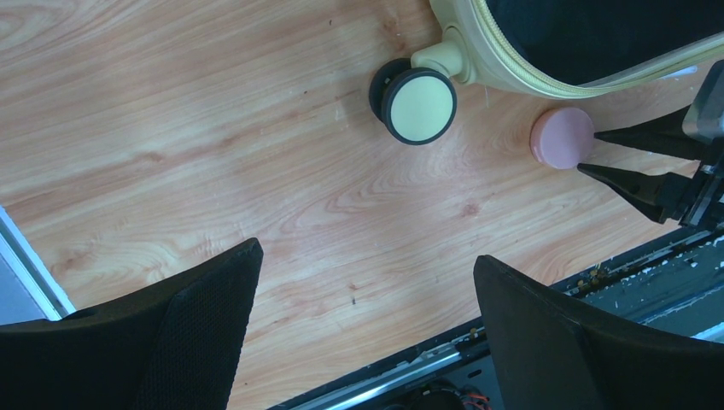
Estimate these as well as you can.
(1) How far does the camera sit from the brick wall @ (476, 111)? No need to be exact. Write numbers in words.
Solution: Can't see any brick wall
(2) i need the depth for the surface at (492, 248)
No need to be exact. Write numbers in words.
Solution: Thirty-six centimetres
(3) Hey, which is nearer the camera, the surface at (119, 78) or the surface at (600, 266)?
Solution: The surface at (119, 78)
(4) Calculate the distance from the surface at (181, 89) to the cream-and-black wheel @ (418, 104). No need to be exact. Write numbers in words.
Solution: Eighteen centimetres
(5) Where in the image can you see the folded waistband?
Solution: Not in frame
